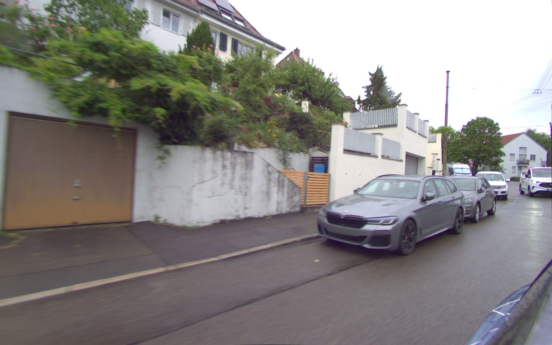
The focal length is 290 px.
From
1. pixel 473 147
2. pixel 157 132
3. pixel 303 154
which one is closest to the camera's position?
pixel 157 132

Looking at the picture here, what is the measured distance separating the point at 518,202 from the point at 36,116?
1997cm

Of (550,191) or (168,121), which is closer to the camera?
(168,121)

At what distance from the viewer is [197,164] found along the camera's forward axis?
7.09m

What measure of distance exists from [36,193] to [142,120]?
258cm

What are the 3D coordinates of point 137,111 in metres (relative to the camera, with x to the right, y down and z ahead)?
(-3.25, -1.35, 6.90)

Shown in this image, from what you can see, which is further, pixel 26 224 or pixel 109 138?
pixel 109 138

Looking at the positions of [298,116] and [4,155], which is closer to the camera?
[4,155]

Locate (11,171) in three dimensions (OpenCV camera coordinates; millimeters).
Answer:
(-5243, 43, 5727)

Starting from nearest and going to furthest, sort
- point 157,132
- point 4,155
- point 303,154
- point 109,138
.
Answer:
point 4,155
point 109,138
point 157,132
point 303,154

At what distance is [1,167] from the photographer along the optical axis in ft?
18.4

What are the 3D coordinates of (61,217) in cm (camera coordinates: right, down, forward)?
(-460, 101, 624)

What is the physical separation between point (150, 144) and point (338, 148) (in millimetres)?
6329

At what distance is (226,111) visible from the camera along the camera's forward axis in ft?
34.2

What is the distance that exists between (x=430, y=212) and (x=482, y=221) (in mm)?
4521

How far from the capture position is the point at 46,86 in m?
6.03

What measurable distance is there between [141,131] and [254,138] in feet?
11.9

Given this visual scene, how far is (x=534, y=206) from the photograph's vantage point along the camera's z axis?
42.8ft

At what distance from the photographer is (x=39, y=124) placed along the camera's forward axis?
6.02 meters

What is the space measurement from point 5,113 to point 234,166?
4.83m

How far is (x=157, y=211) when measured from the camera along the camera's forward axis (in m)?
7.40

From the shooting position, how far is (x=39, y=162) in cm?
603

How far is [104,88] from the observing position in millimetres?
6101
